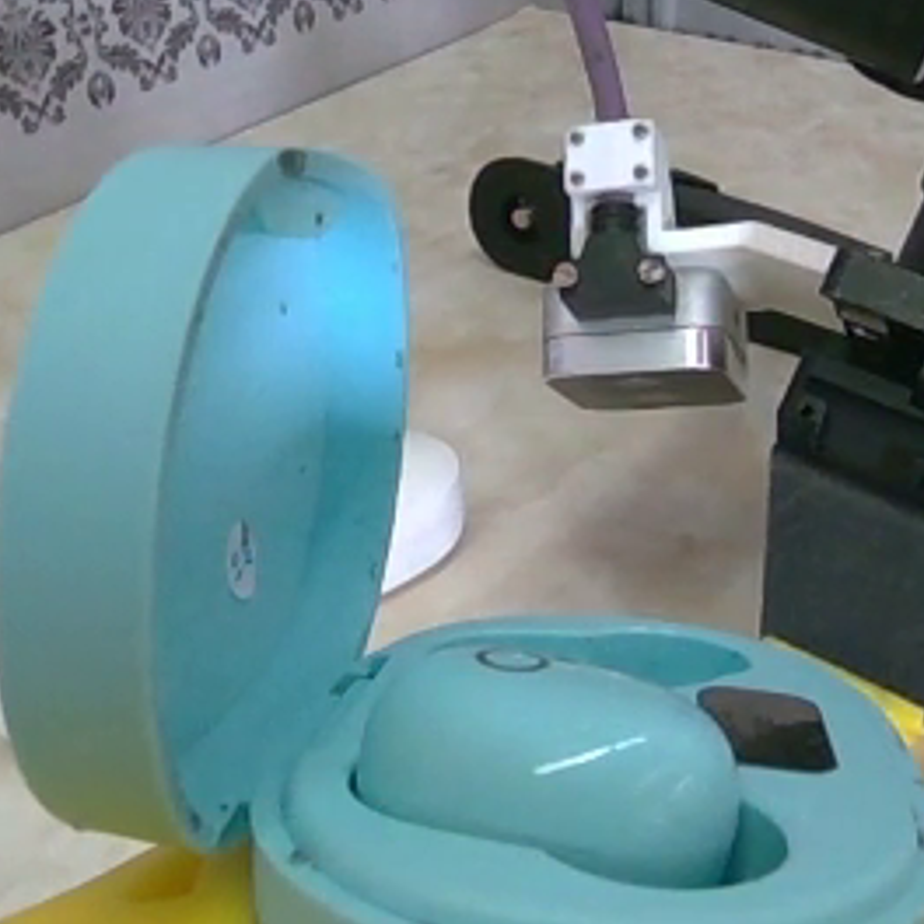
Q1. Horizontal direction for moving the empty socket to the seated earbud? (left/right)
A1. Left

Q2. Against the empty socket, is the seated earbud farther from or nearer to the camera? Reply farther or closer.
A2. Closer

